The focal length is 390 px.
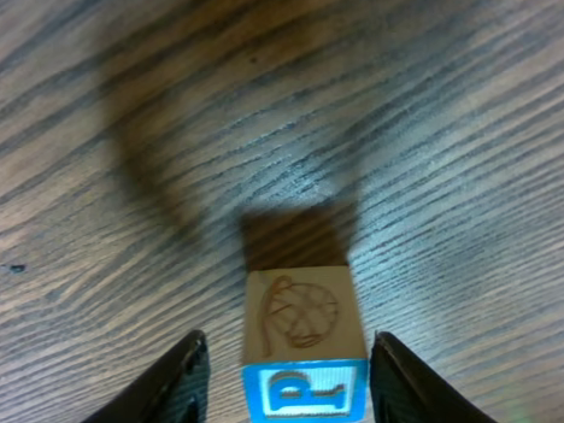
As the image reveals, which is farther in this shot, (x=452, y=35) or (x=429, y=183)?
(x=429, y=183)

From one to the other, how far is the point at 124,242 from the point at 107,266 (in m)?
0.011

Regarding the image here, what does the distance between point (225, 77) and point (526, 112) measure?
0.219 feet

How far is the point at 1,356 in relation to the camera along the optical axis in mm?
136

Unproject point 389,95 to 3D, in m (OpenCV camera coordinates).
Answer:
(0.023, -0.025, 0.084)

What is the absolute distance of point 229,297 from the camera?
0.393 ft

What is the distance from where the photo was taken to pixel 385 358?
81mm

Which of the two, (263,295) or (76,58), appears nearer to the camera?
(76,58)

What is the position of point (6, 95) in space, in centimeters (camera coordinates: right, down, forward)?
(-5.8, -2.4, 8.3)

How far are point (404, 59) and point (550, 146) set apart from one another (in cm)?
4.3

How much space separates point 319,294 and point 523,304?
0.072 metres

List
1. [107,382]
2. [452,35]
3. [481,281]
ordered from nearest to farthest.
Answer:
1. [452,35]
2. [481,281]
3. [107,382]

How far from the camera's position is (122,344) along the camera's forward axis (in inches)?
5.23

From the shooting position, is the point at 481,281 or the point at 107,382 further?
the point at 107,382

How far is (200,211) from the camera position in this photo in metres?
0.101

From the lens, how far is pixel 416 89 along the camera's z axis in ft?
0.272

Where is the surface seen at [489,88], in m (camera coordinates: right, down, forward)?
(0.045, -0.027, 0.083)

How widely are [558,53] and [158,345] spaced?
137mm

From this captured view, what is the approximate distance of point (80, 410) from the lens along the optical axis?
15.8cm

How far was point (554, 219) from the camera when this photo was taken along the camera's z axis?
0.104 meters

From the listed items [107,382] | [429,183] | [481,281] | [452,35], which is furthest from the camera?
[107,382]

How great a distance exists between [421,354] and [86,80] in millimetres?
133

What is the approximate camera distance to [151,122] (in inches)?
3.41
